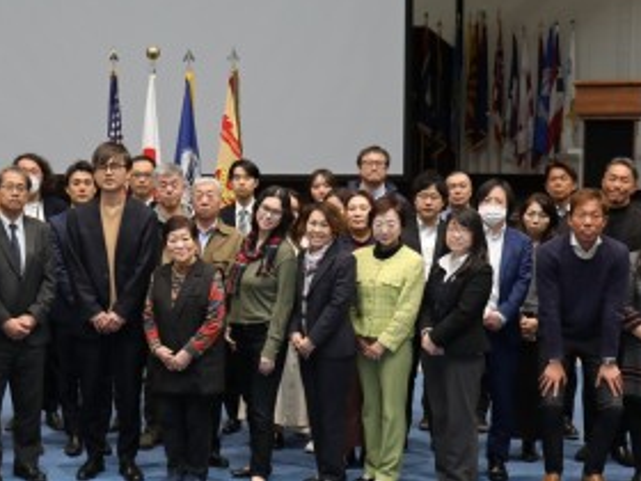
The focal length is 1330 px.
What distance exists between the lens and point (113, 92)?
372 inches

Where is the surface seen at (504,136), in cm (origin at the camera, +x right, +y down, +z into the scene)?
(195, -111, 1431)

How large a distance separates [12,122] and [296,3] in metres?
2.56

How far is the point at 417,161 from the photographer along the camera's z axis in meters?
14.0

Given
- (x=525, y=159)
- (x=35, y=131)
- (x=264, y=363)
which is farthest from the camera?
(x=525, y=159)

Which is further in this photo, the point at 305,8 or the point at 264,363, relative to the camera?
the point at 305,8

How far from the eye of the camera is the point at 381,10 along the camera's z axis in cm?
1115

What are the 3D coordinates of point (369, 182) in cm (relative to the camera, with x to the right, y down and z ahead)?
(27, -33, 750)

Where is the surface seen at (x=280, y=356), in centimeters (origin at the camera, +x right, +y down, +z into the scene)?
(-19, 53, 621)

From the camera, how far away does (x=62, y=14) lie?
35.5 ft

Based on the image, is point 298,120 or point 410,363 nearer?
point 410,363

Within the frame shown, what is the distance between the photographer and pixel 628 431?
6.76m

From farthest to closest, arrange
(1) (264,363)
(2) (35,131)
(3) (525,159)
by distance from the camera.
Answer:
(3) (525,159)
(2) (35,131)
(1) (264,363)

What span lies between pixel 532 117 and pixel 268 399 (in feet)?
28.2

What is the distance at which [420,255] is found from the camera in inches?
247

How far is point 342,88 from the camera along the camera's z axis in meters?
11.2

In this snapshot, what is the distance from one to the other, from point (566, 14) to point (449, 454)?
921 centimetres

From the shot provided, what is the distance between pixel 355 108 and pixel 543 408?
5320 mm

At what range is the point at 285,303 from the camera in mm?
6141

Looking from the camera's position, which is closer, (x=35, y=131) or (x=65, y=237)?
(x=65, y=237)

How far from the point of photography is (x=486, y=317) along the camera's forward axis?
6.40 meters

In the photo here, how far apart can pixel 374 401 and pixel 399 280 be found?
59cm

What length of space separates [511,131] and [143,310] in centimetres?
865
